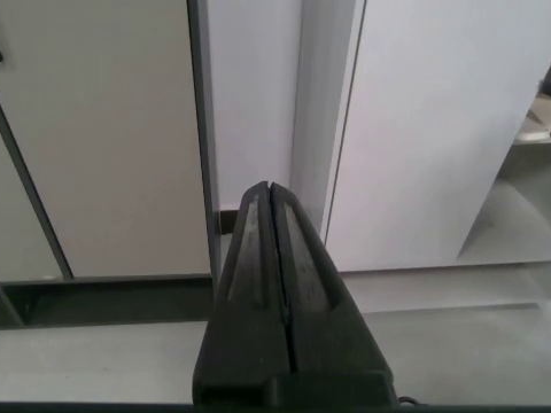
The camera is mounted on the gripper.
Operator: Is the gap between the camera and the point at [14, 339] smaller than 30 cm?
Robot: Nope
Operator: Is the gap between the camera and the point at [198, 275] smaller than 50 cm?
Robot: Nope
Operator: Is the gap between the camera and the point at [26, 228] smaller than 100 cm?
Robot: Yep
Operator: Is the gap between the camera and the point at [320, 142] smaller than 100 cm?
Robot: Yep
